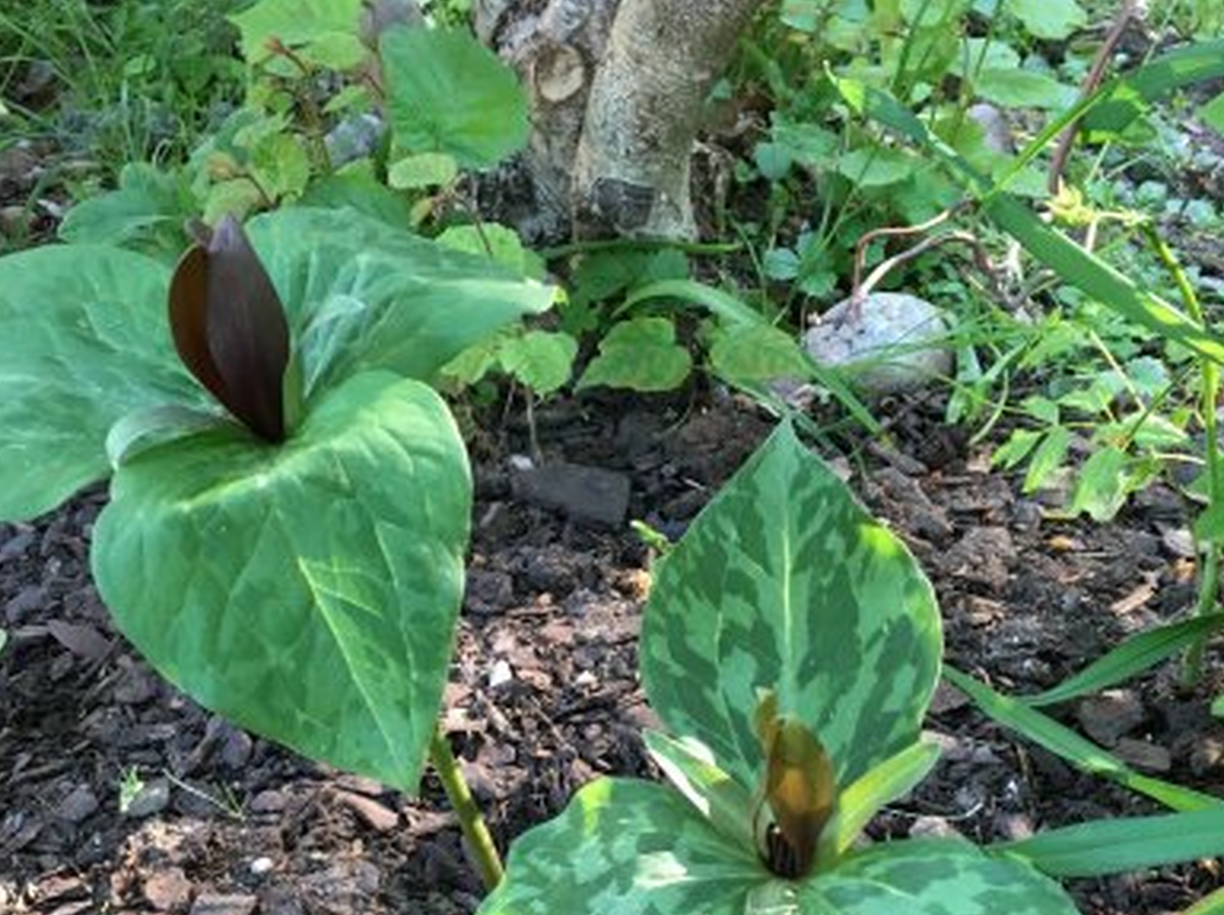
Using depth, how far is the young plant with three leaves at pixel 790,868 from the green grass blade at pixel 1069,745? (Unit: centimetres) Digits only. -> 20
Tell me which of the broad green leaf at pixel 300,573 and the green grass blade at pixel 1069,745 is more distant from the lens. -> green grass blade
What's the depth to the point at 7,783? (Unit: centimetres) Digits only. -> 115
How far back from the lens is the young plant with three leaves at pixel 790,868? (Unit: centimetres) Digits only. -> 87
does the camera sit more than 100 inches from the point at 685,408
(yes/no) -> no
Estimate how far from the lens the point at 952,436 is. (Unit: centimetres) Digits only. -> 127
